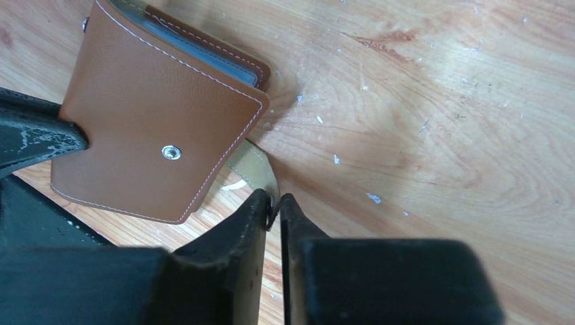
Of the two, the spot at pixel (x=403, y=302) and the spot at pixel (x=306, y=210), the one nearest the camera is the spot at pixel (x=403, y=302).
A string stretched from the spot at pixel (x=306, y=210) to the spot at pixel (x=264, y=157) would measure 0.036 m.
The camera is separated from the spot at pixel (x=264, y=157) by 0.155 m.
